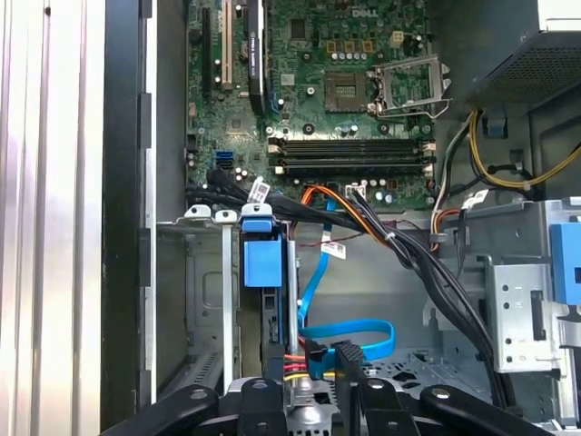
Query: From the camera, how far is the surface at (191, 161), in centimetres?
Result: Approximately 34.3 cm.
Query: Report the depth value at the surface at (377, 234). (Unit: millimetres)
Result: That's 295 mm.
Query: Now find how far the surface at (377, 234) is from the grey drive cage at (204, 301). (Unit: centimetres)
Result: That's roughly 18.0 cm.
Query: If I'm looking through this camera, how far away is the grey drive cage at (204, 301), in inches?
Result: Approximately 14.0 in.
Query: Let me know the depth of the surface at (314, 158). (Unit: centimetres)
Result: The surface at (314, 158) sits about 34.9 cm away.
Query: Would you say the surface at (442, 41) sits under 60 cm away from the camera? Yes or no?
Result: Yes
